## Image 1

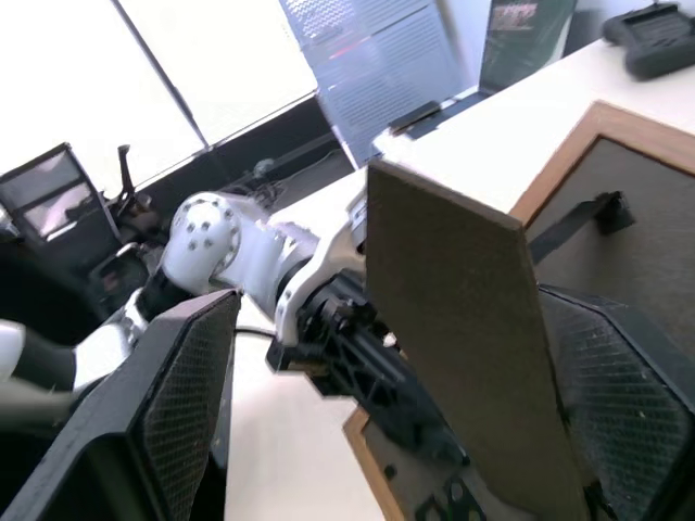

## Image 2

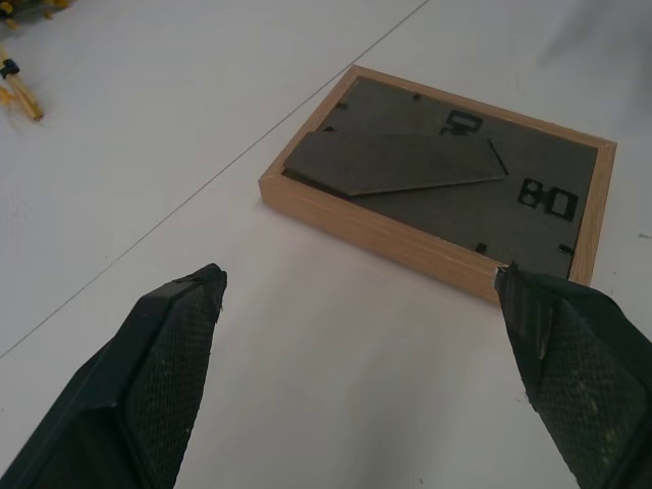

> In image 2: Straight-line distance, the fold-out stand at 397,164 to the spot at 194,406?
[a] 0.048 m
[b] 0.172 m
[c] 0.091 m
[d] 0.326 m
b
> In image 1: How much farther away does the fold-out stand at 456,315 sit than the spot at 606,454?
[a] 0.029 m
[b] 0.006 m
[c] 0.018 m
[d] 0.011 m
a
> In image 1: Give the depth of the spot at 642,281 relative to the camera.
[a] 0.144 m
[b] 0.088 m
a
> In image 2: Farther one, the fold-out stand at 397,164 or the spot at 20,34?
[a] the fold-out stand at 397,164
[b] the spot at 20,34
b
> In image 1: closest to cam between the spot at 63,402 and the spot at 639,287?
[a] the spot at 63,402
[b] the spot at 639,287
b
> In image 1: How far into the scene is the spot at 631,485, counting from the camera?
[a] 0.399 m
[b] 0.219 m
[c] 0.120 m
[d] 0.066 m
d
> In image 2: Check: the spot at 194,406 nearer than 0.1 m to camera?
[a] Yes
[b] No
a
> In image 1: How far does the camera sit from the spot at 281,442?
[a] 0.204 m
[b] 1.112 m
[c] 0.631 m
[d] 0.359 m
d
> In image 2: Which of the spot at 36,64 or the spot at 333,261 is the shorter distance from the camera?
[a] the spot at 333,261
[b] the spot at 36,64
a
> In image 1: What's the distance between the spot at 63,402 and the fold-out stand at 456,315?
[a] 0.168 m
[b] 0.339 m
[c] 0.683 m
b
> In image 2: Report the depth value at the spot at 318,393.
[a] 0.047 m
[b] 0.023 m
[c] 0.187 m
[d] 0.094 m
c
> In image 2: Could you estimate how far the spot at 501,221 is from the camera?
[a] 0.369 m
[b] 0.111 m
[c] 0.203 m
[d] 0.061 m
c
